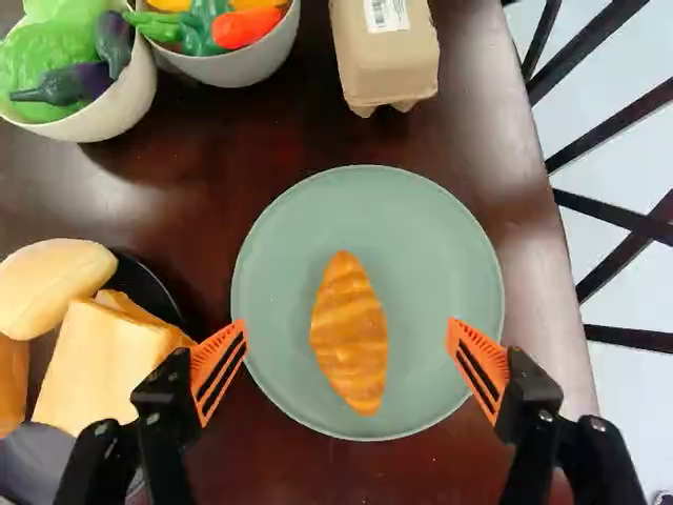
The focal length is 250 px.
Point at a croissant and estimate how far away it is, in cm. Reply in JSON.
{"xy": [349, 332], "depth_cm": 20.3}
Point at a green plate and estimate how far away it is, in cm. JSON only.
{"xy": [446, 246], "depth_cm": 24.9}
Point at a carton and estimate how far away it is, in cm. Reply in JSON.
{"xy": [388, 53], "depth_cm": 21.9}
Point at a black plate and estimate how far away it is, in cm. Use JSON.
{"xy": [147, 287], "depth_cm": 25.0}
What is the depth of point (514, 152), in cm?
27.2
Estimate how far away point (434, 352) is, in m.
0.24
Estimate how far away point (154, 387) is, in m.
0.10
